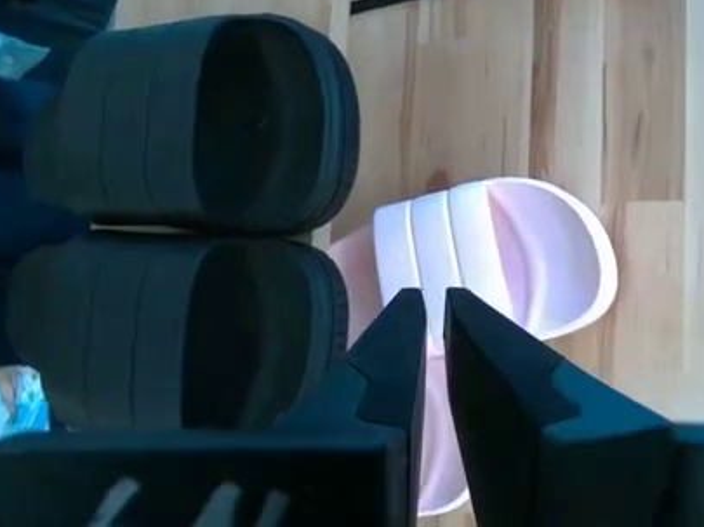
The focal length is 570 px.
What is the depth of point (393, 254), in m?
0.326
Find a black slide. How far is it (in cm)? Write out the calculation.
Pixel: (193, 136)
Endpoints: (192, 20), (192, 226)
Apparent size = 226 - 20 = 206 px
Real size ≈ 8.9 cm
Distance = focal length · real size / apparent size = 570 · 8.9 / 206 = 24.6 cm
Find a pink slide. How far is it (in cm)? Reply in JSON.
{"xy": [496, 237], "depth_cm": 31.9}
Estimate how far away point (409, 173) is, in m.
0.405
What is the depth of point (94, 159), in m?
0.242
